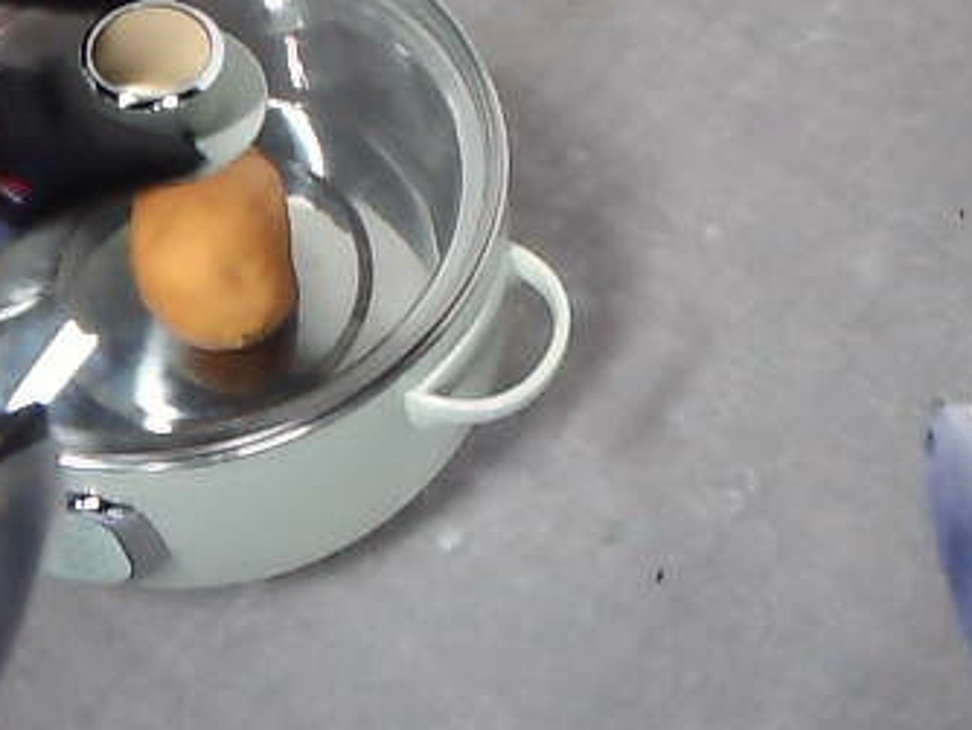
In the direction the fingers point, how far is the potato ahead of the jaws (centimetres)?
33.3

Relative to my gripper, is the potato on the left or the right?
left

